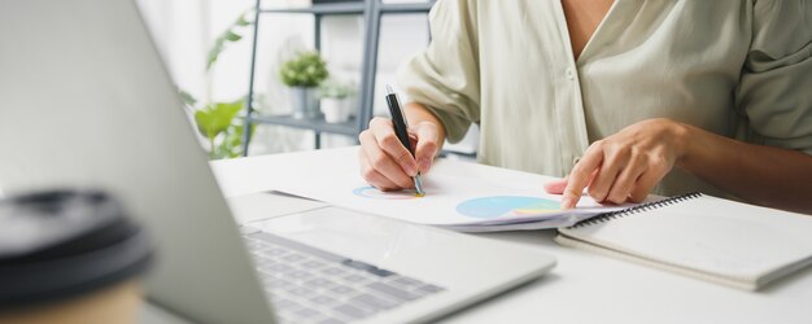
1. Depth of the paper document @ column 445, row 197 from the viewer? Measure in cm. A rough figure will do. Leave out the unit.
84
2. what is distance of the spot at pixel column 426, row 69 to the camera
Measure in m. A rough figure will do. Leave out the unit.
1.20
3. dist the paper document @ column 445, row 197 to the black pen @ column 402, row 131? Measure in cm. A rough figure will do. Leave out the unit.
11
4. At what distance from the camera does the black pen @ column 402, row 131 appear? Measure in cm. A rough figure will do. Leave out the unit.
92
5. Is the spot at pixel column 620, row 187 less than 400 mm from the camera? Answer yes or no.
no
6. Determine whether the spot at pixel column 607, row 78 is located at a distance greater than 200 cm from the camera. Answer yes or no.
no
